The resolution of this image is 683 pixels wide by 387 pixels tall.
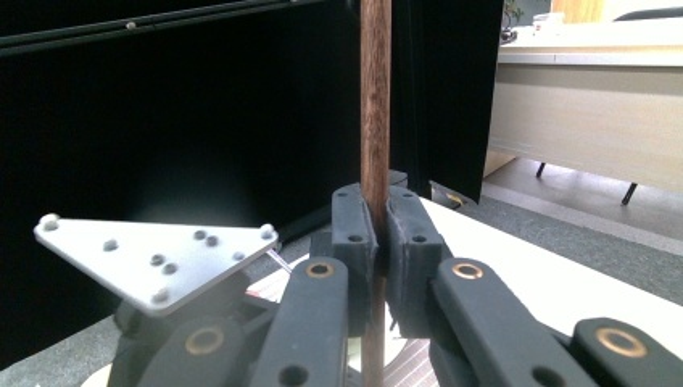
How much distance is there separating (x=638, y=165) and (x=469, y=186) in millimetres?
606

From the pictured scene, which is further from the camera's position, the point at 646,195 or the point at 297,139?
the point at 646,195

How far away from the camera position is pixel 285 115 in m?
1.414

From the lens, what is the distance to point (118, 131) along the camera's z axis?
3.495 ft

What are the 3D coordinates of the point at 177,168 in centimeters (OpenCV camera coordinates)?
(-56.5, -8.2, 121.2)

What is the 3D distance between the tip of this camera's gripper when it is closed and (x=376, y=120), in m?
0.033

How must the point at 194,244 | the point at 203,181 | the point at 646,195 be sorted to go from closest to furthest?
the point at 194,244 < the point at 203,181 < the point at 646,195

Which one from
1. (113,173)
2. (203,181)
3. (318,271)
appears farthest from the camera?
(203,181)

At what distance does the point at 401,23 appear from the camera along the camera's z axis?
1.447 m

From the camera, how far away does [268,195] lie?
58.46 inches

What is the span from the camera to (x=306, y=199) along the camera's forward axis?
63.98 inches

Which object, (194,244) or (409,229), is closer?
(409,229)

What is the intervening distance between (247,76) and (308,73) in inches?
10.40

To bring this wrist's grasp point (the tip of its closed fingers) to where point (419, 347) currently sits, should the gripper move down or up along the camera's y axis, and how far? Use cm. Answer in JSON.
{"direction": "down", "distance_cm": 17.3}

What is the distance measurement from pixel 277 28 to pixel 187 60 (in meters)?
0.348

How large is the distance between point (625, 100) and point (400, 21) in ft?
2.925

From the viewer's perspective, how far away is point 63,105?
37.94 inches

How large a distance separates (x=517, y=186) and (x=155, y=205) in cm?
175.0

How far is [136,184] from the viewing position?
3.756ft

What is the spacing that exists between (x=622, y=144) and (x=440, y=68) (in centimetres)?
74.4

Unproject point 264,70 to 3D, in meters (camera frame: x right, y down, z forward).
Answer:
(-0.281, -0.452, 1.296)

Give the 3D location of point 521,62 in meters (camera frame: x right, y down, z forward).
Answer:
(0.773, -0.557, 1.491)

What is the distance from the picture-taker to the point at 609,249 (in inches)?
54.92

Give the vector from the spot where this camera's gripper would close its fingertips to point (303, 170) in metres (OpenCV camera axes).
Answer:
(-0.173, -0.104, 1.447)

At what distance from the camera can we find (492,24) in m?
1.197

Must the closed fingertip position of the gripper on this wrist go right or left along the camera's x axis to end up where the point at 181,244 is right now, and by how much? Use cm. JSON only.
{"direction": "left", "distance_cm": 8.0}
